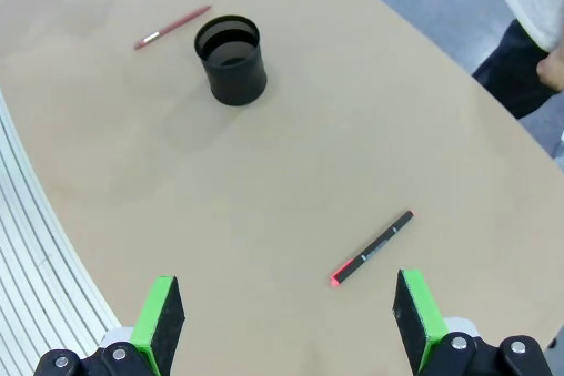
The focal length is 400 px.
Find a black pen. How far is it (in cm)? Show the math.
Position in the image: (340, 275)
Endpoints: (331, 283), (412, 213)
Apparent size = √((412 - 331)² + (283 - 213)²) = 107 px
Real size ≈ 13.2 cm
Distance from the camera = focal length · real size / apparent size = 400 · 13.2 / 107 = 49.3 cm
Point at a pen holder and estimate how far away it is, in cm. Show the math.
Position in the image: (227, 42)
Endpoints: (219, 17), (248, 103)
Apparent size = √((248 - 219)² + (103 - 17)²) = 91 px
Real size ≈ 12.4 cm
Distance from the camera = focal length · real size / apparent size = 400 · 12.4 / 91 = 54.5 cm
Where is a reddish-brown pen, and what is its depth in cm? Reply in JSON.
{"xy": [197, 13], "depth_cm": 62.0}
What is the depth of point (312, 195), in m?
0.508
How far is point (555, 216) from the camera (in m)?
0.476
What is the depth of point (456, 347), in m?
0.092
